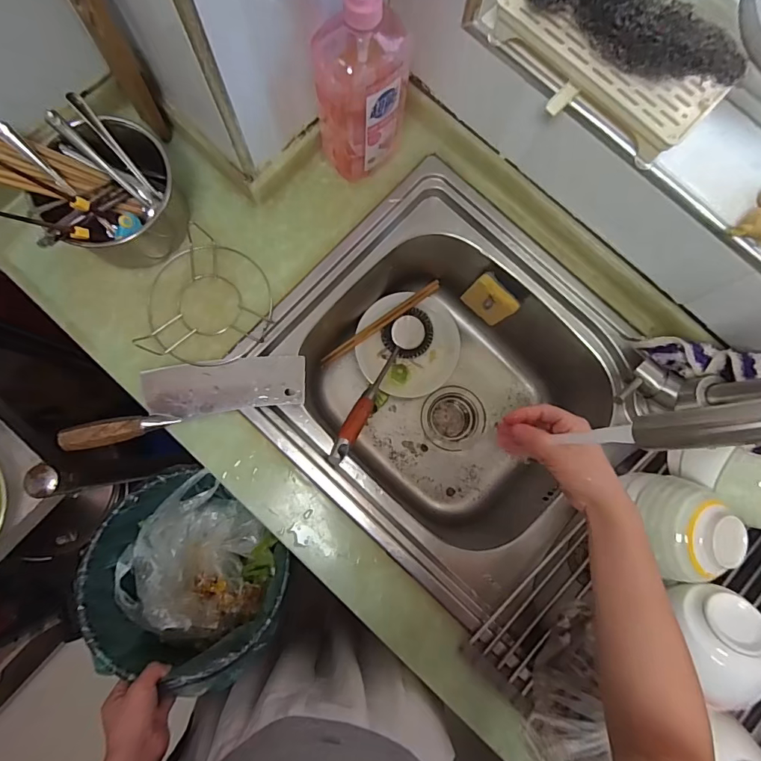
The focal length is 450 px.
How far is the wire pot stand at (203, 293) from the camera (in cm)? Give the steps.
Edge pixels: (232, 247), (163, 358)
Actual span across the view: about 16.2 cm
Apparent span = sqrt((232 - 163)^2 + (358 - 247)^2) = 131 px
Depth = focal length * actual span / apparent span = 450 * 16.2 / 131 = 55.6 cm
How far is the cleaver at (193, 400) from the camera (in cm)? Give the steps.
Edge pixels: (58, 433), (304, 379)
Actual span across the view: about 30.8 cm
Apparent span = sqrt((304 - 58)^2 + (433 - 379)^2) = 252 px
Depth = focal length * actual span / apparent span = 450 * 30.8 / 252 = 55.0 cm
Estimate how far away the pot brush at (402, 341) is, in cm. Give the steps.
Edge pixels: (425, 323), (328, 458)
Actual span across the view: about 24.6 cm
Apparent span = sqrt((425 - 328)^2 + (458 - 323)^2) = 166 px
Depth = focal length * actual span / apparent span = 450 * 24.6 / 166 = 66.7 cm
